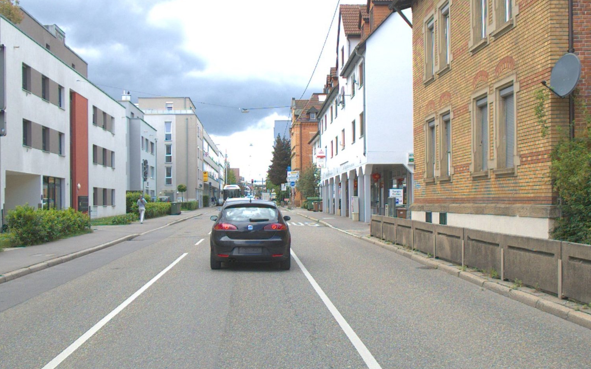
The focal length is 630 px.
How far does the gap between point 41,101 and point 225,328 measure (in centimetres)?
3116

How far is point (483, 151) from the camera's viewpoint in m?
17.8

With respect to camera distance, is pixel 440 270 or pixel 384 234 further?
pixel 384 234

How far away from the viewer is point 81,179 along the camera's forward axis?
4305 centimetres

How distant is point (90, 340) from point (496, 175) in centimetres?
1213

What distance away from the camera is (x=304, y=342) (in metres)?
6.72

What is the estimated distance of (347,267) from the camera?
1426cm

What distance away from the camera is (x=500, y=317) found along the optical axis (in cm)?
836

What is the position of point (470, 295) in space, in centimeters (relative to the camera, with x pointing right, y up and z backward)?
(282, -171, -1028)

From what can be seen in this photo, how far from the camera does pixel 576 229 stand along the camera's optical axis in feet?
41.2

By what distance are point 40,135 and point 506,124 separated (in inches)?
1054

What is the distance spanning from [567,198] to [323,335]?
7311 millimetres

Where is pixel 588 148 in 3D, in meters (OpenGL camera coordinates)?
(5.98, 0.70, -13.15)

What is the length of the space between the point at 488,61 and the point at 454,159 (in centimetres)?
386

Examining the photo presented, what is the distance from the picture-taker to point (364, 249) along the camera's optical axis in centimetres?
1957

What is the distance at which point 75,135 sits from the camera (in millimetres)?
41914

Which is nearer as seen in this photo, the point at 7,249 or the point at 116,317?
the point at 116,317

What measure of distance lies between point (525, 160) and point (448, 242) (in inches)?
98.3

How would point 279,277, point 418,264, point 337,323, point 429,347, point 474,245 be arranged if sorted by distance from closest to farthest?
point 429,347, point 337,323, point 279,277, point 474,245, point 418,264

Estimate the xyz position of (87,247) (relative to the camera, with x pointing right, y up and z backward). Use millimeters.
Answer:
(-6448, -1864, -19353)

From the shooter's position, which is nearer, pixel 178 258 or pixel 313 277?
pixel 313 277

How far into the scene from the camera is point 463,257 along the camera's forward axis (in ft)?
44.8

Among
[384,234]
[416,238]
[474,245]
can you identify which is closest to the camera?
[474,245]
